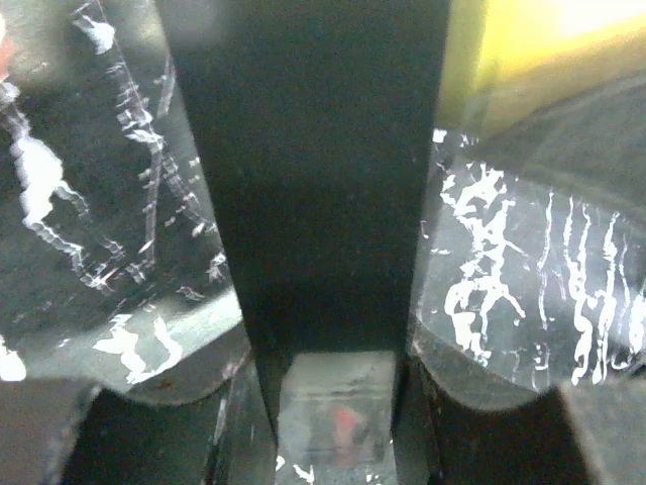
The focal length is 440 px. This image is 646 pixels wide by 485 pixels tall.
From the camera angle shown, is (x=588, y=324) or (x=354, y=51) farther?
(x=588, y=324)

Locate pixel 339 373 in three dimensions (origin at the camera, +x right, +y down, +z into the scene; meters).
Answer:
(0.003, 0.025, 0.085)

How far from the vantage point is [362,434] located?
103mm

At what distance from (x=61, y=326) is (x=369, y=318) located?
14.3 cm

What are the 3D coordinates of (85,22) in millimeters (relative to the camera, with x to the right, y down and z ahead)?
(-79, -74, 149)

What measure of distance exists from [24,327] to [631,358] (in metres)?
0.549

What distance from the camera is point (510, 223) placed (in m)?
0.293

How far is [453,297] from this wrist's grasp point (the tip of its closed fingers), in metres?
0.155

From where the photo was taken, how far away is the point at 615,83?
2.01 inches

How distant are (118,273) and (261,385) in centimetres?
10.2

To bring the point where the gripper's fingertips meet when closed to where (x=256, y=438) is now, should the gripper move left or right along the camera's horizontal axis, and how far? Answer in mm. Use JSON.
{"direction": "left", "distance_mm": 19}

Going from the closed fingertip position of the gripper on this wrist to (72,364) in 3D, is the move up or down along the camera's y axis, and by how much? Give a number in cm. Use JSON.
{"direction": "down", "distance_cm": 2.8}

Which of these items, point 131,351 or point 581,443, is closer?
point 581,443

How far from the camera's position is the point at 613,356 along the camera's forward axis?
1.424 ft

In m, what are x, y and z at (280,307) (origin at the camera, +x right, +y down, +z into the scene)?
(-0.007, 0.010, 0.071)

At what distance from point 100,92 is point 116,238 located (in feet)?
0.174

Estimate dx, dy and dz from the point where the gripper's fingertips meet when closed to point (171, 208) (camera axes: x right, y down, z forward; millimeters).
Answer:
(-65, -33, 28)

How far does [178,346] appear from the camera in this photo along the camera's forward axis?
192mm

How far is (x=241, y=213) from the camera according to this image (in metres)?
0.057

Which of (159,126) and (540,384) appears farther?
(540,384)

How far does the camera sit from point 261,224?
0.058 meters

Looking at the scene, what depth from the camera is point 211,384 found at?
72mm

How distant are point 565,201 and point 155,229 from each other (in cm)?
29.1

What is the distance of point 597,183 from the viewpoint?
0.202 feet

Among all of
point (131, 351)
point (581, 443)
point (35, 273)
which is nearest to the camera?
point (581, 443)

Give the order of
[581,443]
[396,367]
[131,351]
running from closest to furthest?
[581,443] → [396,367] → [131,351]

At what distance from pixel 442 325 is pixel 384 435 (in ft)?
0.620
